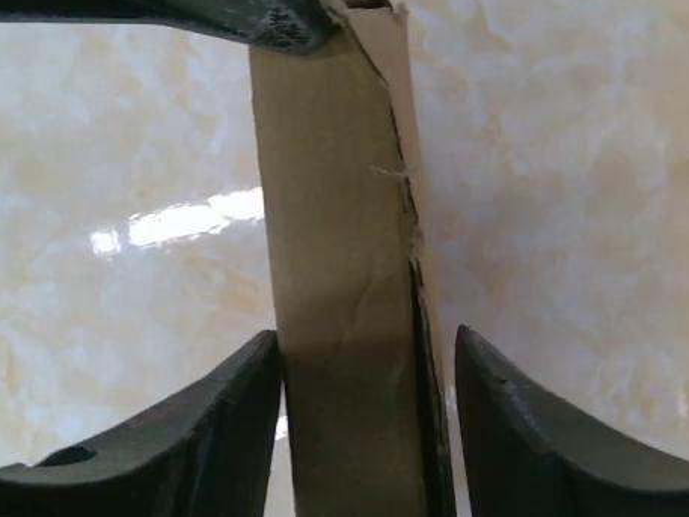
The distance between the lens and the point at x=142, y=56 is 259mm.
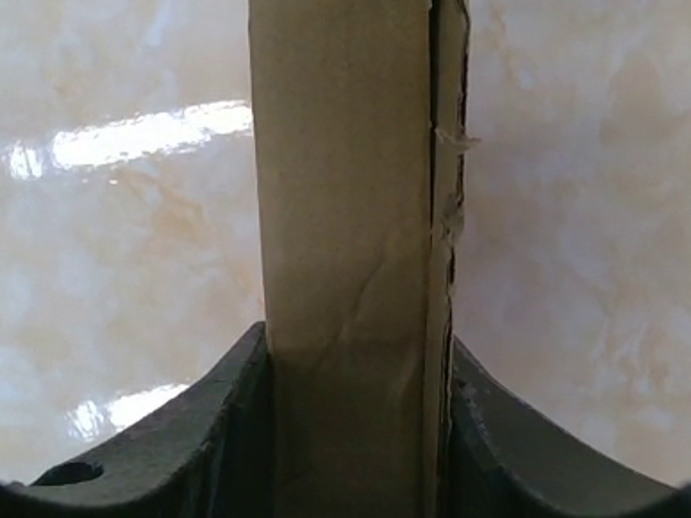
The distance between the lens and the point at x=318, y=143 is 115mm.
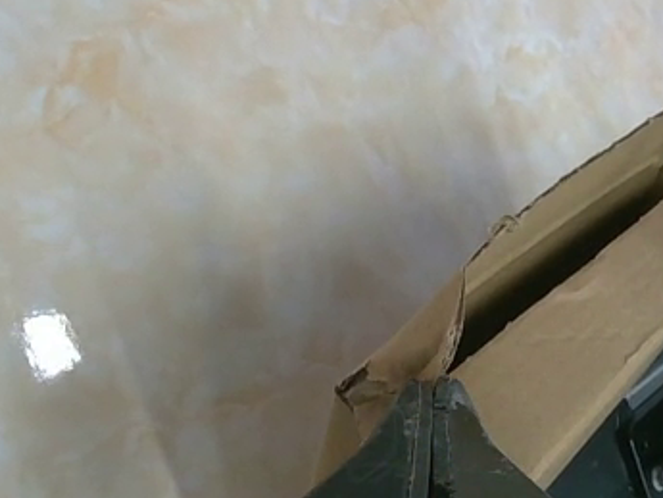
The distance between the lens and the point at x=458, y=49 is 370mm.
